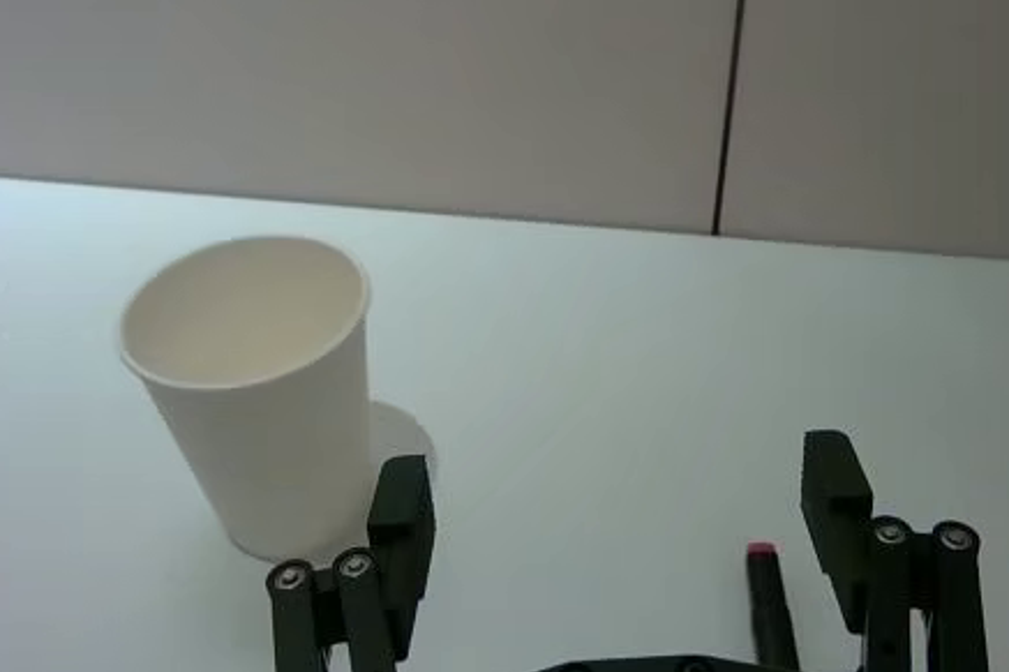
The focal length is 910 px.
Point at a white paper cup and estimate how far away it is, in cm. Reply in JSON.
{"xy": [255, 389], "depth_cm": 30.4}
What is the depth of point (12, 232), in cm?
57.8
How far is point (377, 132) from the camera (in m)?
0.554
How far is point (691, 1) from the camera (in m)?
0.478
